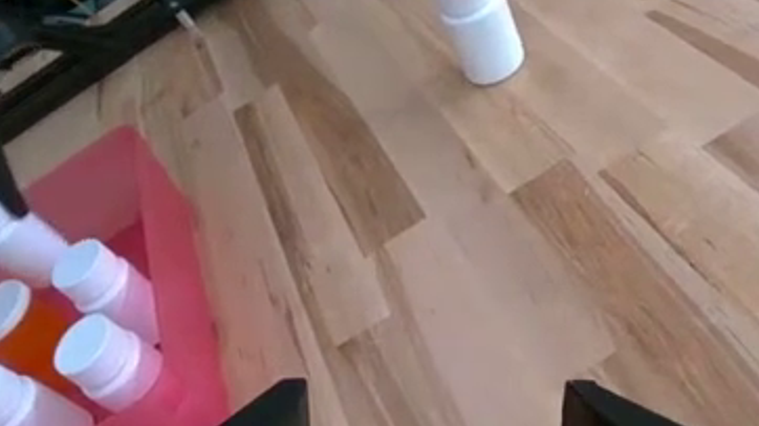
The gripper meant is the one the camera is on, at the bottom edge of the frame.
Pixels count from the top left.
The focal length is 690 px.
<question>how far from the white bottle at column 22, row 416 are the gripper tips right now
Give it in inches.</question>
<answer>13.2 inches</answer>
